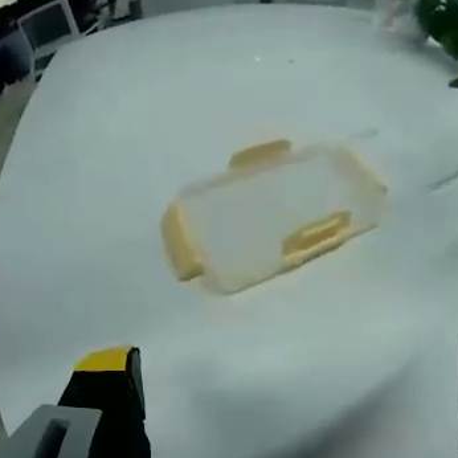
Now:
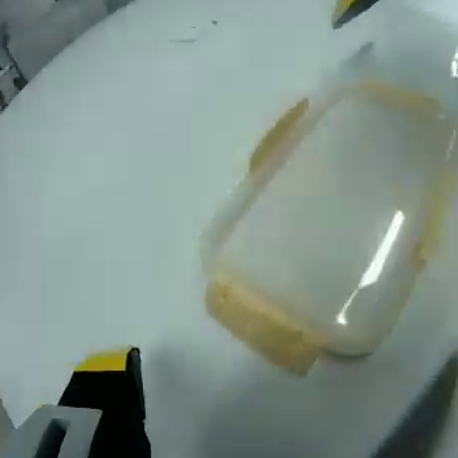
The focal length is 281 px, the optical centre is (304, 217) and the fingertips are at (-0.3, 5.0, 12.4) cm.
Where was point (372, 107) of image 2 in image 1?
[335, 170]
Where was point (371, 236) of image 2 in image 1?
[269, 235]
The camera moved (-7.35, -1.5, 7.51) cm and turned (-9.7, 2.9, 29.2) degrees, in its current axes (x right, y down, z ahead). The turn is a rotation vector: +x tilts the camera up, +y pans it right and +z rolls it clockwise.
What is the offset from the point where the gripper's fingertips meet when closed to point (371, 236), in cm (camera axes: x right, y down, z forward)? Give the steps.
In image 1: (269, 235)
Lens distortion: small
Corrected for the turn = (269, 235) rotated by (9.7, -2.9, -29.2) degrees = (257, 208)
Shift in x = 257 − 371 = -114 px
Pixels from centre = 257 − 304 = -47 px
Depth = (focal length × move right − pixels from centre × move ahead) / shift = (281 × (-7.35) − (-47) × 7.51) / (-114) = (-2065.35 − (-352.97)) / (-114) = -1712.38 / (-114) = 15.0 cm
Right of the camera = (x − centre x) × depth / focal length = (371 − 304) × 15.0 / 281 = 3.6 cm
Down from the camera = (y − centre y) × depth / focal length = (236 − 217) × 15.0 / 281 = 1.0 cm
From the fingertips = (right, down, depth) − fingertips = (3.6, 1.0, 15.0) − (-0.3, 5.0, 12.4) = (3.9, -4.0, 2.6) cm
Would the fingertips close on that exact spot? no
